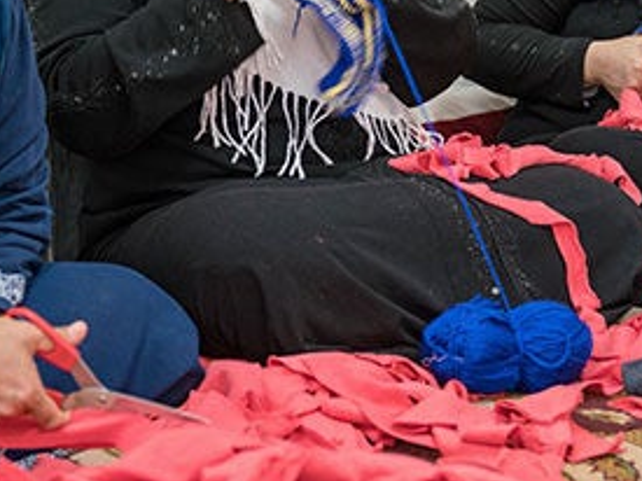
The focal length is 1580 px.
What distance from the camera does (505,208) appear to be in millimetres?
2538

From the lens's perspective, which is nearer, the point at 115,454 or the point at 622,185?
the point at 115,454

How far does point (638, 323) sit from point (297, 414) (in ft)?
2.15

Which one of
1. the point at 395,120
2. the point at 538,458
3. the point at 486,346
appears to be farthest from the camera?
the point at 395,120

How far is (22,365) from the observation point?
1.70 metres

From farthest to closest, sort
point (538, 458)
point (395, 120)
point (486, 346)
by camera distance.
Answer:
point (395, 120) > point (486, 346) > point (538, 458)

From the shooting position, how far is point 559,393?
226 centimetres

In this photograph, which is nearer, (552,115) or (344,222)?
(344,222)

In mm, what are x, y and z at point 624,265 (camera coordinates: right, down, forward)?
(488, 38, 2610)

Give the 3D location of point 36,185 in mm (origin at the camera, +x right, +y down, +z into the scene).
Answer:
(-394, -75, 2167)

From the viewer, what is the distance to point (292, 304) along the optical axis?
7.79 feet

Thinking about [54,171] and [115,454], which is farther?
[54,171]

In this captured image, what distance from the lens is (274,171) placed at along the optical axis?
2.62 metres

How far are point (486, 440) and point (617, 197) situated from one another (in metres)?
0.69

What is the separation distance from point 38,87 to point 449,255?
0.69 meters

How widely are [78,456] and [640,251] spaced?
1.04m

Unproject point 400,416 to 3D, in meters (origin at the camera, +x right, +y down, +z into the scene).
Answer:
(0.10, 0.24, 2.15)

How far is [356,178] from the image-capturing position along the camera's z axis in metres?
2.59

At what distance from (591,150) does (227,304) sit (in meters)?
0.79

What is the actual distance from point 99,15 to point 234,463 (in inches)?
43.9

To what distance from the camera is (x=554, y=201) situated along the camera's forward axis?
2595 mm

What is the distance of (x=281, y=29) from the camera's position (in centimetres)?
260

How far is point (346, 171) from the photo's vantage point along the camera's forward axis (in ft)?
8.66
